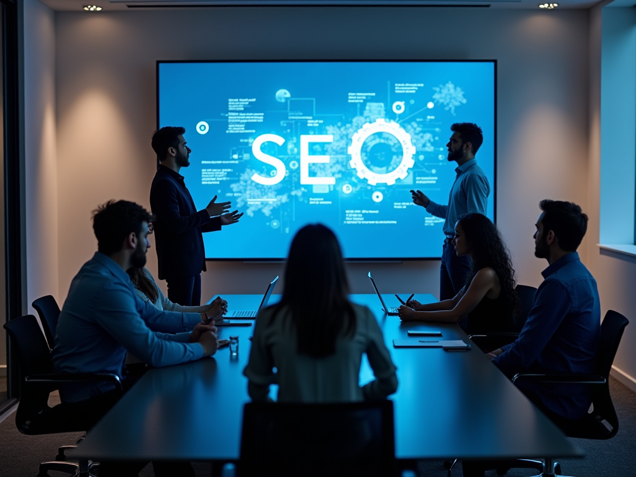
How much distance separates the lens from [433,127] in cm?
562

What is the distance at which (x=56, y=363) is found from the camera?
2.73 metres

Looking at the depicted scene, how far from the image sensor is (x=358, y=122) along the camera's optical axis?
5625 millimetres

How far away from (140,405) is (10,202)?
3271mm

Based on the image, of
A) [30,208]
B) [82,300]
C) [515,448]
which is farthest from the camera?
[30,208]

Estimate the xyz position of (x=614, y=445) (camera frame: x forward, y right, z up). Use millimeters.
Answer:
(3783, 1751, -1223)

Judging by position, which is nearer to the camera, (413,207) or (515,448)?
(515,448)

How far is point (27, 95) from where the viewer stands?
5.00m

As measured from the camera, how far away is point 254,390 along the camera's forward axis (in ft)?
6.28

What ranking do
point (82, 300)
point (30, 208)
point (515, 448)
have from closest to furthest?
point (515, 448)
point (82, 300)
point (30, 208)

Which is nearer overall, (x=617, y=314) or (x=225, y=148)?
(x=617, y=314)

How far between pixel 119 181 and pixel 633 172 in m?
4.47

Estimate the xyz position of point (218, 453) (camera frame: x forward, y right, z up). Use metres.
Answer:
(1.76, -0.27, -0.59)

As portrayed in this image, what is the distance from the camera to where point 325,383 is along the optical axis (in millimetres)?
1802

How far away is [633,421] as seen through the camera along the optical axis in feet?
13.7

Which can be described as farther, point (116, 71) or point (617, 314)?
point (116, 71)

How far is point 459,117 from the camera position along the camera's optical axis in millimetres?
5602

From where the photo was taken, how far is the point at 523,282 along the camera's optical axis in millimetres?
5820

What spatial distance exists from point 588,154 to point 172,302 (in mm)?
3921

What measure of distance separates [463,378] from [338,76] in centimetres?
372

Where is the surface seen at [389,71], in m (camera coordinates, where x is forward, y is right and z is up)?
(5.58, 0.62, 1.45)

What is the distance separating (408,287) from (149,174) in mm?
2537

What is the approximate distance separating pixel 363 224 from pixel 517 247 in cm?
142
